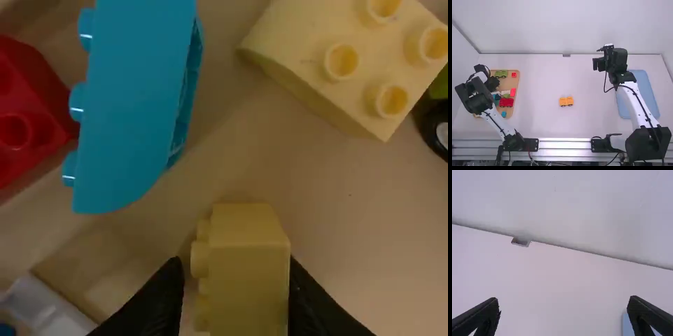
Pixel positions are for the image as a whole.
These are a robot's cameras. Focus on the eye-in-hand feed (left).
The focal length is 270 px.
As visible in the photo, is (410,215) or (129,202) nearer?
(129,202)

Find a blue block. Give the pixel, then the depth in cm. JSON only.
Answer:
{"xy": [134, 105], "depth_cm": 5.8}

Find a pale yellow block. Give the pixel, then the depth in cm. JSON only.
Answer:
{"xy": [343, 63], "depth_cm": 6.9}

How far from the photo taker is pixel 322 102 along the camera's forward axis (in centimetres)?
7.6

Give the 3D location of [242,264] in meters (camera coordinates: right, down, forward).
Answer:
(0.003, 0.023, 0.068)

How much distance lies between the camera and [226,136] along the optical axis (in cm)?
9.1

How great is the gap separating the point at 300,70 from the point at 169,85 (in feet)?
0.111

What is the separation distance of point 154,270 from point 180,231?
18mm

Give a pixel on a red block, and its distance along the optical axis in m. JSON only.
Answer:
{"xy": [32, 116], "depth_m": 0.070}

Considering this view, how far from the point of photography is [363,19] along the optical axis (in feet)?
0.222

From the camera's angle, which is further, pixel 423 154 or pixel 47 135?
pixel 423 154

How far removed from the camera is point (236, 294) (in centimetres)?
6.9

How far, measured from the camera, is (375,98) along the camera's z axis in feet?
0.230

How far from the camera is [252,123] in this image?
91 mm

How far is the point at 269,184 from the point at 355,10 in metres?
0.055

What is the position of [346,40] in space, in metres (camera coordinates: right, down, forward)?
(0.030, -0.033, 0.069)

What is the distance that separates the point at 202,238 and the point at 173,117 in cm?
3.8

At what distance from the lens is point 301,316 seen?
6.7 cm

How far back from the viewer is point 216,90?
8.9 cm
